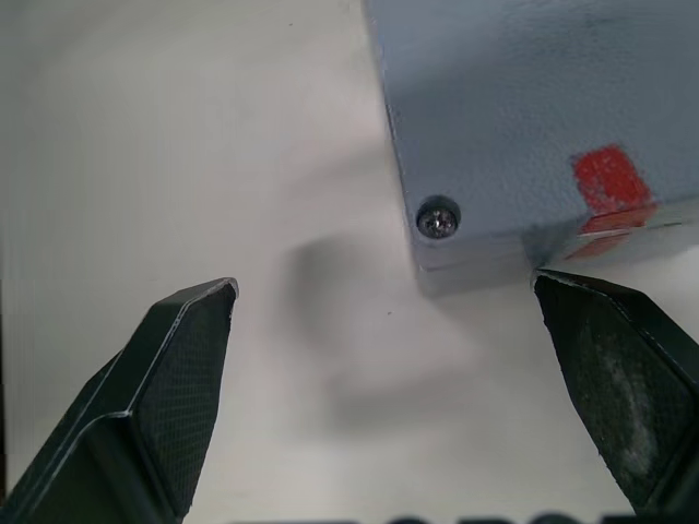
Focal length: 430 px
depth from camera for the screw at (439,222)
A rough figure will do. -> 3 in
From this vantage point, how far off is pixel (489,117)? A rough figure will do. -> 3 in
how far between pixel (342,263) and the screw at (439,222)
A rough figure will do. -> 2 in
